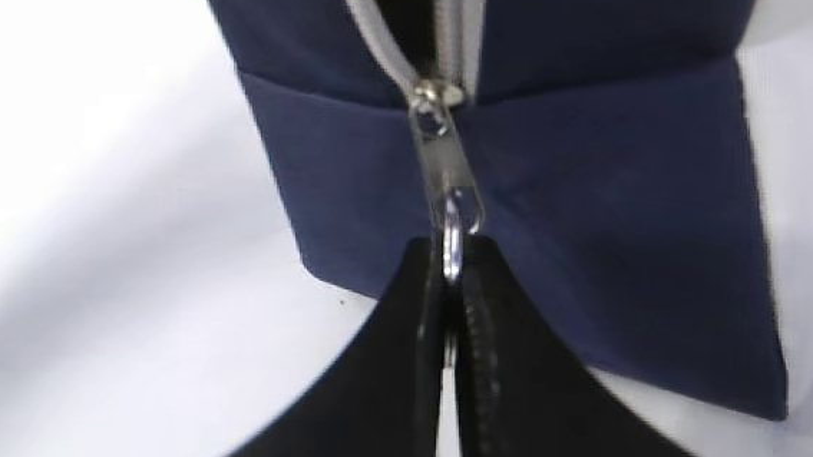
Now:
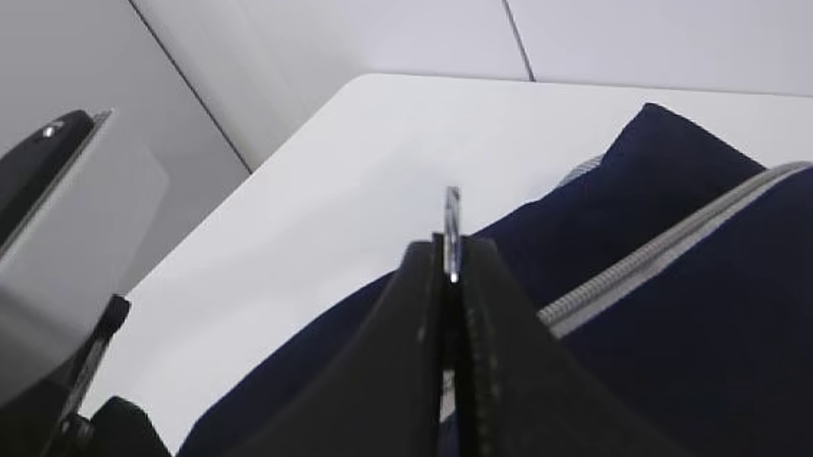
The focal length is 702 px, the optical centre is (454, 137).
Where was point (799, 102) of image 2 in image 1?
out of view
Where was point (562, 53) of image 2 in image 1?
out of view
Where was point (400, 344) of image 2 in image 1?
on the gripper
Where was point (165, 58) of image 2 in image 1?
out of view
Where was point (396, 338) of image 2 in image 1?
on the gripper
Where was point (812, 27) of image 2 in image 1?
out of view
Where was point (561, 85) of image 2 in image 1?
out of view
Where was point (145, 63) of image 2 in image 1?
out of view
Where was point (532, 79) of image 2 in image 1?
out of view
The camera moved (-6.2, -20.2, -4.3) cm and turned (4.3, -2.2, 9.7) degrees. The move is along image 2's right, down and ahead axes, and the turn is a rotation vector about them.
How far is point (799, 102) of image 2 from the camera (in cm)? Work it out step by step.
In image 1: out of view, so can't triangulate
Depth: about 53.9 cm
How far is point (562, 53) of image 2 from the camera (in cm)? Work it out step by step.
In image 1: out of view, so can't triangulate
Depth: about 66.7 cm
